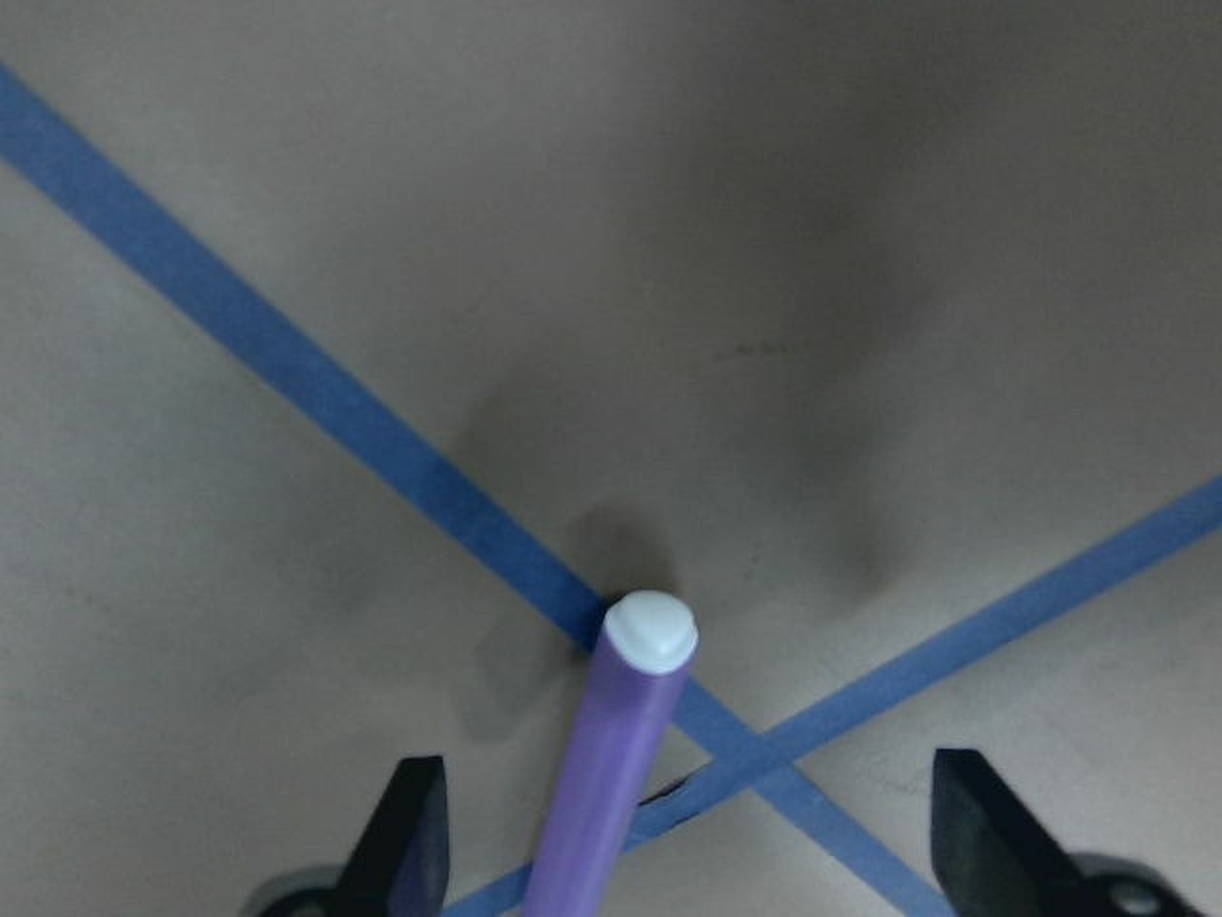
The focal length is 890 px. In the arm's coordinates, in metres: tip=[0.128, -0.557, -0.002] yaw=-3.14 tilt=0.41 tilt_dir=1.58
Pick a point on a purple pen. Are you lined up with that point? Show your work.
Purple pen: pixel (646, 640)
Going straight down, the gripper lands at: (680, 736)
Gap right in the image ≈ -0.007 m
Gap up in the image ≈ 0.035 m
Image right, in the arm's axes = (cos(yaw), sin(yaw)) = (cos(-3.14), sin(-3.14)) = (-1.000, -0.002)
Image up, in the arm's axes = (-sin(yaw), cos(yaw)) = (0.002, -1.000)
Move = gap right × image right + gap up × image up = -0.007 × (-1.000, -0.002) + 0.035 × (0.002, -1.000) = (0.007, -0.035) m
New position = tip + move = (0.128, -0.557) + (0.007, -0.035) = (0.135, -0.592) m
Length of the move = √(0.007² + (-0.035)²) = 0.036 m
Lined up (within 0.02 m)? 0.036 ≥ 0.02, so no
